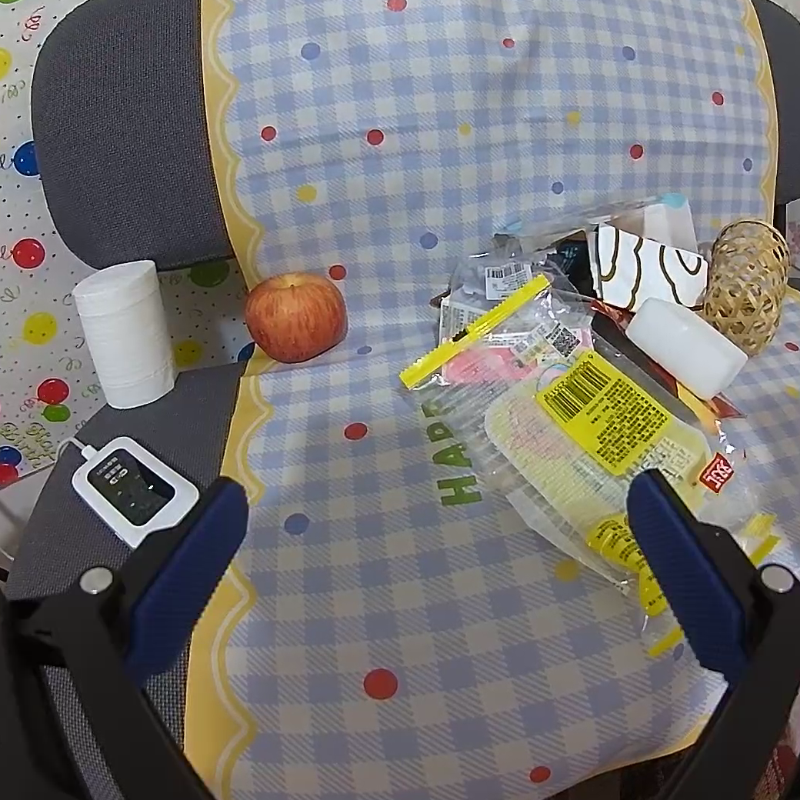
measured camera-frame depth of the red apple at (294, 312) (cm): 34.8
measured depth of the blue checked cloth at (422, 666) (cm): 18.1
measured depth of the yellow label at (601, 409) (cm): 25.1
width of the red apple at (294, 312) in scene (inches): 3.0
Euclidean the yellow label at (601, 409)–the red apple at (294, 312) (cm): 23.0
